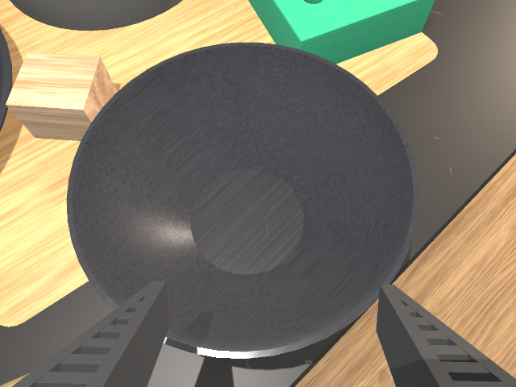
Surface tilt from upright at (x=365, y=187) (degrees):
40°
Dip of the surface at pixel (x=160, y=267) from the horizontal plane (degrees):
46°
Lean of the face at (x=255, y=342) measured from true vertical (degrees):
27°
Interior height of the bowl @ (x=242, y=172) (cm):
5.4 cm
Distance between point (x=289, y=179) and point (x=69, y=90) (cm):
13.2 cm
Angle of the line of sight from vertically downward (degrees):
25°
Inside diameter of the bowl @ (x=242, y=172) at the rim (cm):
14.7 cm
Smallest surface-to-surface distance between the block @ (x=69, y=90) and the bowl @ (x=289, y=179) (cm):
3.5 cm
